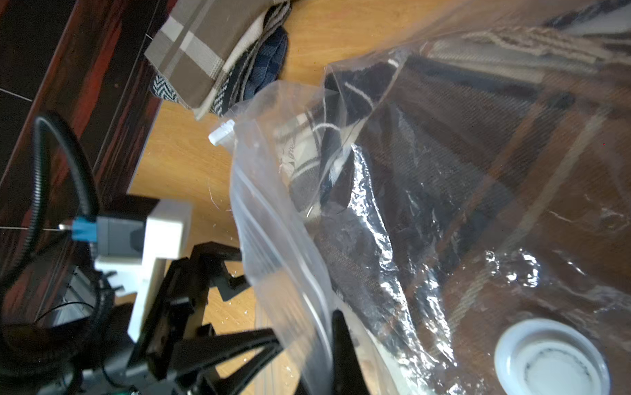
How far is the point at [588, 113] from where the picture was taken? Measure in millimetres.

Around 143 millimetres

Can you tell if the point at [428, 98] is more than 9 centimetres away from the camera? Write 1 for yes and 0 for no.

1

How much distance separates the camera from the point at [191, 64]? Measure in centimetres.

Around 38.3 centimetres

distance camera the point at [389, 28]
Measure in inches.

Around 12.9 inches

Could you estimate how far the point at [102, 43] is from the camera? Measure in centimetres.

Around 48.4 centimetres

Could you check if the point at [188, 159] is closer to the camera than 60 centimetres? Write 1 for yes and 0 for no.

1

